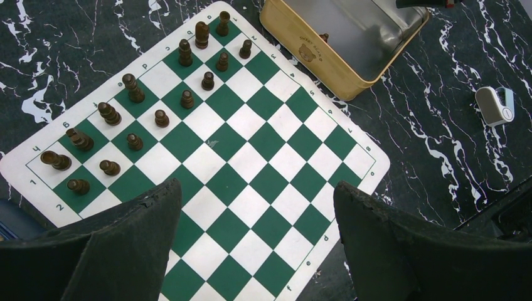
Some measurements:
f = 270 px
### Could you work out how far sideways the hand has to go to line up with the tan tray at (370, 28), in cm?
It's 17.6 cm to the right.

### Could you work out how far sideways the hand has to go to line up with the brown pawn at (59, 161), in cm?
It's 20.0 cm to the left.

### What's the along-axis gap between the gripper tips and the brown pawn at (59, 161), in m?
0.084 m along the approach axis.

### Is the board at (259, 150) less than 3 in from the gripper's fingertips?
no

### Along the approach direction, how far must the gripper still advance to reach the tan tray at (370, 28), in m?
The tan tray at (370, 28) is 0.344 m ahead.

